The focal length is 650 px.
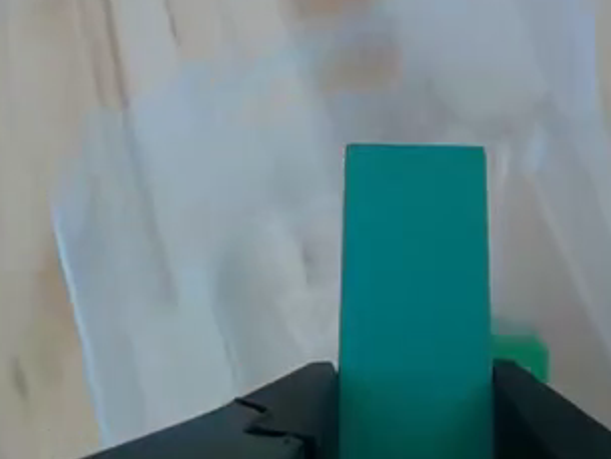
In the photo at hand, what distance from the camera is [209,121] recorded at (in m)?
0.27

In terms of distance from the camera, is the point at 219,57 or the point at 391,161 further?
the point at 219,57

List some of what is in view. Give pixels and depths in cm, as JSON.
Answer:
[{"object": "green bar block", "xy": [413, 369], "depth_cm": 9.5}]

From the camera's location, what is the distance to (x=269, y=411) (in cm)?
8.0

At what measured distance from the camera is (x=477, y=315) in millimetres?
97

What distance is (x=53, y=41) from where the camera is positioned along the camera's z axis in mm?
301

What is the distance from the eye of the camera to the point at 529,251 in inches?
8.50

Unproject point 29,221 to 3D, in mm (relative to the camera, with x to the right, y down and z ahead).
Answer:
(-113, -3, 274)

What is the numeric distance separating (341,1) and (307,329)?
134 mm

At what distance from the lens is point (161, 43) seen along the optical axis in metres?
0.28

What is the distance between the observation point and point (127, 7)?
11.66 inches

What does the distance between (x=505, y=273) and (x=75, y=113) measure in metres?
0.19

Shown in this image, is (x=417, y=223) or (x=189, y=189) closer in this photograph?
(x=417, y=223)

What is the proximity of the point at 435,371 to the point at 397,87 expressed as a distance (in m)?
0.17

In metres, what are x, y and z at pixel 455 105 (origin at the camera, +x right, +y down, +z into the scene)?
(0.056, -0.045, 0.240)

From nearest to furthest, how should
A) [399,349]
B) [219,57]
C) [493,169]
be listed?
[399,349] → [493,169] → [219,57]

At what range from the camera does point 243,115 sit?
262 mm

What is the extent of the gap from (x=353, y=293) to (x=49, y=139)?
0.729 feet
